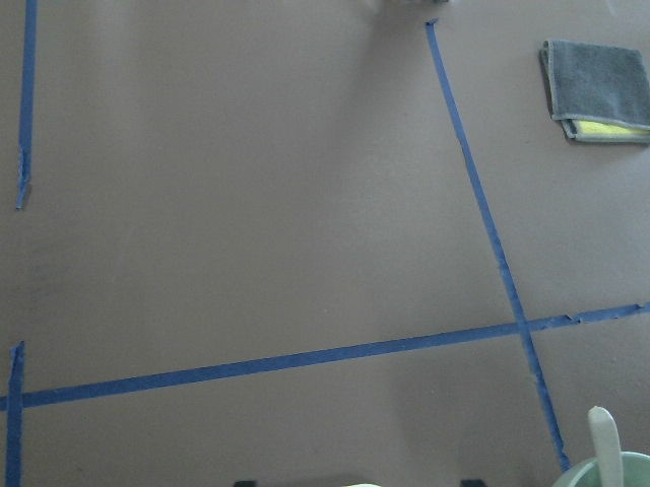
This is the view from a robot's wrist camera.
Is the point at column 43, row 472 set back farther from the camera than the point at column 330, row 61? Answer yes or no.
No
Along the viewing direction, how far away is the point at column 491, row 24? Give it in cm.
Looking through the camera, the point at column 491, row 24 is about 54.2 centimeters away.
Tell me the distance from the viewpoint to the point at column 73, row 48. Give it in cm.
The range from the camera to the point at column 73, row 48 is 42.9 centimeters.
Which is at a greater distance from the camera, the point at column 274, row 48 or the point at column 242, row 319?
In this photo, of the point at column 274, row 48 and the point at column 242, row 319, the more distant one is the point at column 274, row 48.
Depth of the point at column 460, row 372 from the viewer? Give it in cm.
The camera depth at the point at column 460, row 372 is 39.1 centimeters.
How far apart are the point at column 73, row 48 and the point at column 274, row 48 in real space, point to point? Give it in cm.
Straight-line distance, the point at column 73, row 48 to the point at column 274, row 48: 18.5 centimeters.
